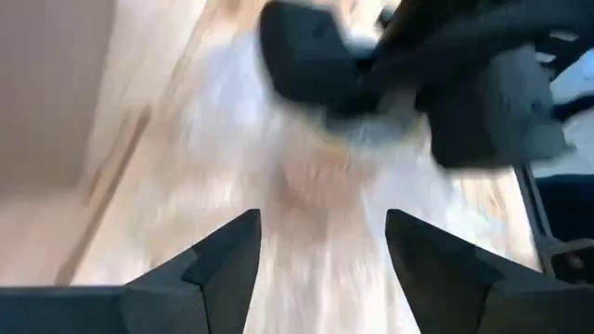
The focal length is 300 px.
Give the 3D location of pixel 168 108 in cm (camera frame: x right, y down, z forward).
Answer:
(-11.7, -5.5, 26.6)

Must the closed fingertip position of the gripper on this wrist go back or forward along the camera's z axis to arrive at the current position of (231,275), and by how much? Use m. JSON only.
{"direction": "back", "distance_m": 0.038}

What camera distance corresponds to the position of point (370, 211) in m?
0.261

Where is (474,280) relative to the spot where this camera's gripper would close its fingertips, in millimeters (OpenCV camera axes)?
(26, 4, -48)

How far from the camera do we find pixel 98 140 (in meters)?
0.241

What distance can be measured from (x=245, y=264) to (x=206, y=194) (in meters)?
0.168

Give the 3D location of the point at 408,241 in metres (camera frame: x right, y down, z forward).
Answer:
(0.032, 0.021, 0.088)

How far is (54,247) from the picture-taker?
204 mm

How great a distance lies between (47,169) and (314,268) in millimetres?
215

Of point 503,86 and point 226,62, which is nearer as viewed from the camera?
point 503,86

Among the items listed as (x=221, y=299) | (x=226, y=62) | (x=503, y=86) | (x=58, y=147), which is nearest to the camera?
(x=221, y=299)

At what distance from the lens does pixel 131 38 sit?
29.1 centimetres

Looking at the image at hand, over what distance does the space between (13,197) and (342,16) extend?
1.185 ft

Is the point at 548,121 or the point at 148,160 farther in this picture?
the point at 148,160

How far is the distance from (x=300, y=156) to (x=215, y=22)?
180 mm

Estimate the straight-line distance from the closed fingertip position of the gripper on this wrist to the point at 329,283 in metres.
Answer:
0.137

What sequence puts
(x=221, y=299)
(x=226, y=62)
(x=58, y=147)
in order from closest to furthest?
1. (x=221, y=299)
2. (x=58, y=147)
3. (x=226, y=62)

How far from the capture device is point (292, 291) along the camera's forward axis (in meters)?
0.221

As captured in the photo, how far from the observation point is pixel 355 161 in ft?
0.918

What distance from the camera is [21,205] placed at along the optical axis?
211 millimetres

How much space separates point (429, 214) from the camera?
0.888 ft

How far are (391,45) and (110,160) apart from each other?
221 mm

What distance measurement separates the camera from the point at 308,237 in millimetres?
241

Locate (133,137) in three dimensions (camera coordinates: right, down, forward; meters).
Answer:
(-0.138, -0.027, 0.248)

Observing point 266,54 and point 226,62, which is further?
point 226,62

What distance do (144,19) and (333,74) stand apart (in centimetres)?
25.2

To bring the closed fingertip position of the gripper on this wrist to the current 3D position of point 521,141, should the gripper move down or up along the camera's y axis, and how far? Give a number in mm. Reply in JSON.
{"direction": "up", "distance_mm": 31}
